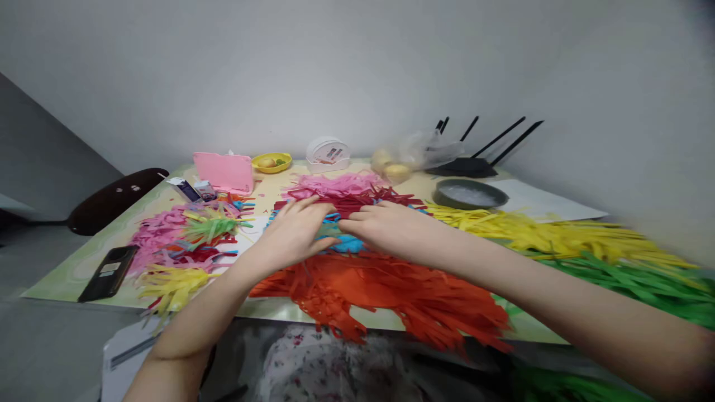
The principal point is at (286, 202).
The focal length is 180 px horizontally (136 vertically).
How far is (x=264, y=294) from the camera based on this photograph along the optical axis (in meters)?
0.381

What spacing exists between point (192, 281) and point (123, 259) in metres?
0.255

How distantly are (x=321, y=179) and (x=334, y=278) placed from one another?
47.4 centimetres

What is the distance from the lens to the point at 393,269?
0.385 meters

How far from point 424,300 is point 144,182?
118.1 cm

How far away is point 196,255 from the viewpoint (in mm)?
443

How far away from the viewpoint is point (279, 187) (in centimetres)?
70.5

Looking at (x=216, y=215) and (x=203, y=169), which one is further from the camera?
(x=203, y=169)

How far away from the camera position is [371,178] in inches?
26.94

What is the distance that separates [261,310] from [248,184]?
0.503 m

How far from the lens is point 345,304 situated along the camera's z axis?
0.339m

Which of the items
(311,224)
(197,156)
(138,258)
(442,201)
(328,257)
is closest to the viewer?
(311,224)

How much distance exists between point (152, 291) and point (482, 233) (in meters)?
0.807

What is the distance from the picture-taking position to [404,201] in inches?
22.59

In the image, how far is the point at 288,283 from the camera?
14.96 inches

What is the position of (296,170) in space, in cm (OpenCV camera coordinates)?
(4.4, -19.2, 80.4)

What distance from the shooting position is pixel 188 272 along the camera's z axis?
0.396 metres

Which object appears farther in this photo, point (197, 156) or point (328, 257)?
point (197, 156)

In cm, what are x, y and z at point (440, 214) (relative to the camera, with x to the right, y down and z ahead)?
(44.7, 4.5, 51.8)

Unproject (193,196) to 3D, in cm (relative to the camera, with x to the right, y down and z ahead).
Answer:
(-34.0, -2.8, 64.3)

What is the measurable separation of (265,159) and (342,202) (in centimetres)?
44.0

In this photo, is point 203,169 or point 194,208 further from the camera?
point 203,169

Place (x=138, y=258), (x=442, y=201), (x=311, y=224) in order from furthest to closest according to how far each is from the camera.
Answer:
(x=442, y=201) > (x=138, y=258) > (x=311, y=224)
